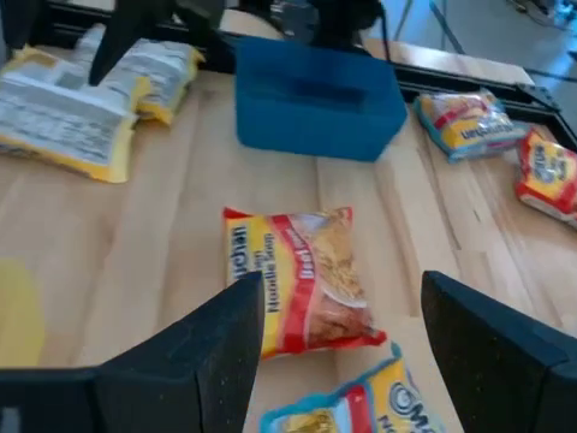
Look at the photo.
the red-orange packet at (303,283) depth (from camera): 0.284 m
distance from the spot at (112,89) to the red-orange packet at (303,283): 0.270 m
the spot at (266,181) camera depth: 0.408 m
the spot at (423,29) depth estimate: 2.895 m
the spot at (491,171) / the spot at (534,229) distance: 0.094 m
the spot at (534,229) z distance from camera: 0.432 m
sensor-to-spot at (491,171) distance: 0.487 m
